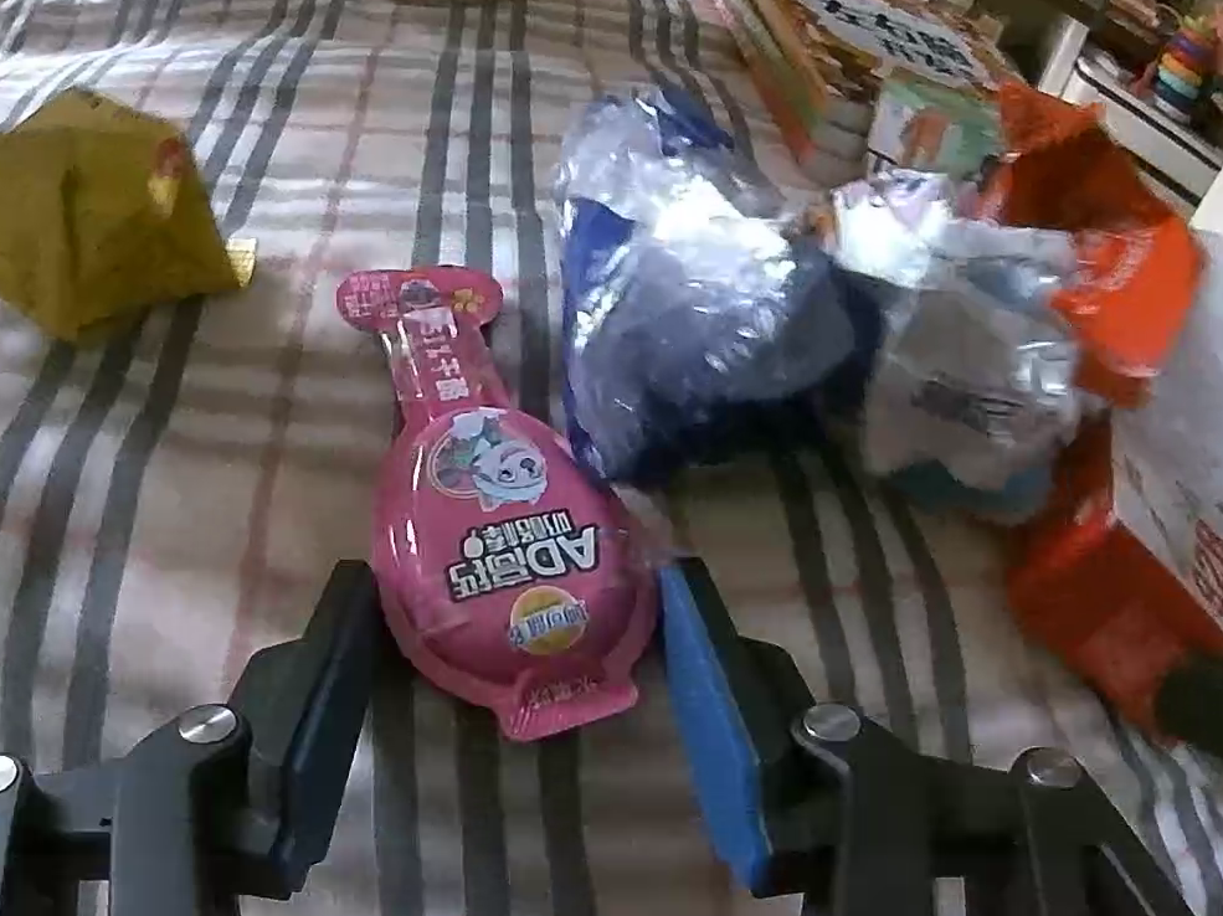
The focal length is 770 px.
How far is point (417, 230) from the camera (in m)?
0.195
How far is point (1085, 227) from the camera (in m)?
0.140
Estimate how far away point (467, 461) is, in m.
0.129
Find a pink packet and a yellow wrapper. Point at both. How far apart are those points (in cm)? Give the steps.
Pink packet: at (513, 585), depth: about 11.4 cm
Yellow wrapper: at (92, 215), depth: about 12.6 cm
Offset in the image plane: about 10.1 cm
Depth offset = 12.6 - 11.4 = 1.2 cm
Straight-line distance = sqrt(offset in the image plane^2 + depth offset^2) = sqrt(10.1^2 + 1.2^2) = 10.2 cm
